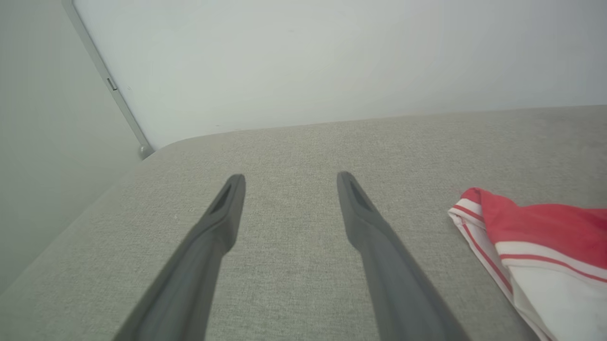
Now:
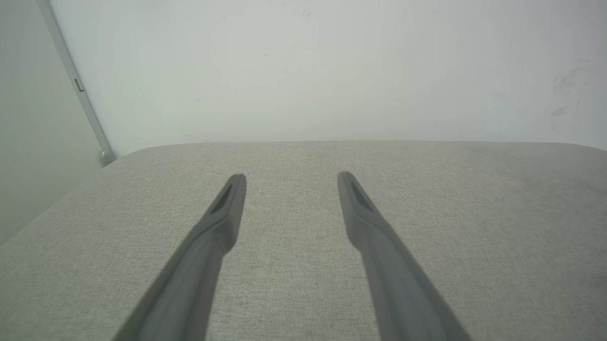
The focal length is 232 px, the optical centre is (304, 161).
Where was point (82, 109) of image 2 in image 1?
[118, 107]
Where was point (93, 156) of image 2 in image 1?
[132, 152]
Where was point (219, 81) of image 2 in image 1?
[244, 65]
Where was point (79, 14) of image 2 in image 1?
[103, 11]
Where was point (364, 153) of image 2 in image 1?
[411, 130]
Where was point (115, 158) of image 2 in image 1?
[153, 152]
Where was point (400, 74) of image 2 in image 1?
[448, 34]
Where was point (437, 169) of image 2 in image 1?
[507, 145]
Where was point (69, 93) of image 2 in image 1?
[104, 93]
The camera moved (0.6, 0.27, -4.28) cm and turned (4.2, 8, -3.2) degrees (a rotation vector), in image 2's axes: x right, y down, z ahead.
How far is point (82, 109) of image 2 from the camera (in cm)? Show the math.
Match in image 1: (118, 107)
Lens distortion: too large to triangulate
Estimated depth ~ 66.7 cm
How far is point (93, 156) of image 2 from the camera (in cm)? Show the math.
Match in image 1: (132, 152)
Lens distortion: too large to triangulate
Estimated depth ~ 70.7 cm
